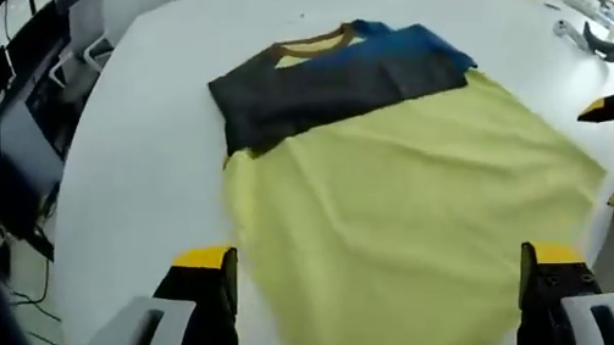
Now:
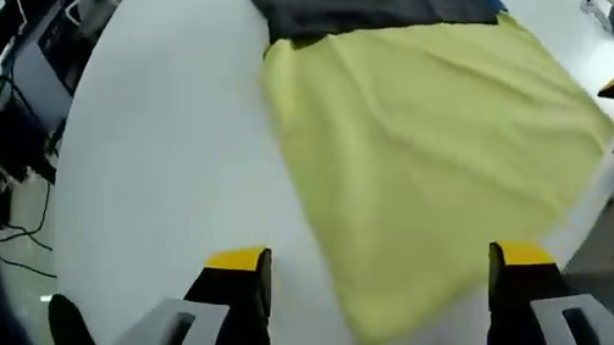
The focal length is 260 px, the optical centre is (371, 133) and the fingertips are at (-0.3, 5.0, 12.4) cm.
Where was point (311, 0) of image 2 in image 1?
[268, 95]
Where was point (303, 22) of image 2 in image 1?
[260, 125]
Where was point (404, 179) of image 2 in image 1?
[368, 292]
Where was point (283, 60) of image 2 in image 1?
[242, 173]
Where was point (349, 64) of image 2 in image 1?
[308, 170]
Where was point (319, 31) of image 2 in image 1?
[276, 134]
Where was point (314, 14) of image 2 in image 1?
[270, 113]
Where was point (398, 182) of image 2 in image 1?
[361, 296]
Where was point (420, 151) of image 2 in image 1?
[385, 261]
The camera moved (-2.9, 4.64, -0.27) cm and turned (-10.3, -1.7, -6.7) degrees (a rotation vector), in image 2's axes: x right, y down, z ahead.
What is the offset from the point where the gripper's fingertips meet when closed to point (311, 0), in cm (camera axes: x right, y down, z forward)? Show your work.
Same point in image 1: (268, 95)
Lens distortion: too large to triangulate
Estimated depth ≈ 25.8 cm
Right of the camera ≈ -6.6 cm
Down from the camera ≈ -14.9 cm
Offset = (right, down, depth) - fingertips = (-6.6, -14.9, 25.8) - (-0.3, 5.0, 12.4) = (-6.3, -19.9, 13.4) cm
Would closing now pinch that exact spot? no
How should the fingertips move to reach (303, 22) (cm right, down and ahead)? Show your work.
Same point in image 1: (260, 125)
Lens distortion: too large to triangulate
Estimated depth ≈ 22.6 cm
Right of the camera ≈ -6.5 cm
Down from the camera ≈ -10.6 cm
Offset = (right, down, depth) - fingertips = (-6.5, -10.6, 22.6) - (-0.3, 5.0, 12.4) = (-6.2, -15.6, 10.2) cm
Would closing now pinch that exact spot? no
